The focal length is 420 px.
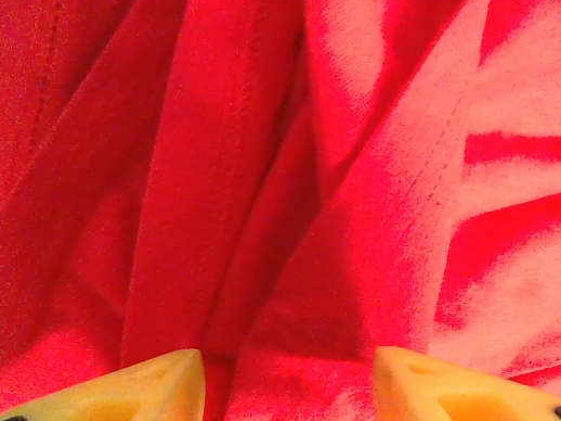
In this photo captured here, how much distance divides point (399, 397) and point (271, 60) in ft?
0.256

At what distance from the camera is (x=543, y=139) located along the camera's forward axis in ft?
0.428

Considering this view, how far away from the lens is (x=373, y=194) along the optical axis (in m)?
0.098

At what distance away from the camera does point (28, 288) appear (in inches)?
3.98

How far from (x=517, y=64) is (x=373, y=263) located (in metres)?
0.076

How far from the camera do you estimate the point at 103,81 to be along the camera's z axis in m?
0.100

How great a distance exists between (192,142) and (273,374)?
0.204ft

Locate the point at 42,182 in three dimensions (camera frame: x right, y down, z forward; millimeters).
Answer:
(-56, -6, 98)

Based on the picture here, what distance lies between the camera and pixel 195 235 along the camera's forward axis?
4.05 inches

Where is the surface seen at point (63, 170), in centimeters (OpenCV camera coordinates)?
(-5.2, -0.9, 10.0)

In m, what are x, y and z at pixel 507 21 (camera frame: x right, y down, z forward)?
(0.064, -0.053, 0.117)

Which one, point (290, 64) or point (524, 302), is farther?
point (524, 302)

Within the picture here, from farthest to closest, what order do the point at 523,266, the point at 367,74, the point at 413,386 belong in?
the point at 523,266
the point at 367,74
the point at 413,386

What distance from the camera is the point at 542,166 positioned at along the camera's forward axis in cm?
12.9

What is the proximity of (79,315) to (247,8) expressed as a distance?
0.283 ft

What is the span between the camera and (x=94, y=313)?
107mm

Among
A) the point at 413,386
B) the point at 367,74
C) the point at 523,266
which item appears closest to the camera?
the point at 413,386

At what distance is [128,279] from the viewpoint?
0.106 m

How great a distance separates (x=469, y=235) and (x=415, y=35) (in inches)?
2.54

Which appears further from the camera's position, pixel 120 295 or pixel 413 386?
pixel 120 295

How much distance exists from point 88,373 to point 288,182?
0.231ft

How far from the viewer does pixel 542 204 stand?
0.138 meters

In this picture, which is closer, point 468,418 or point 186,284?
point 468,418
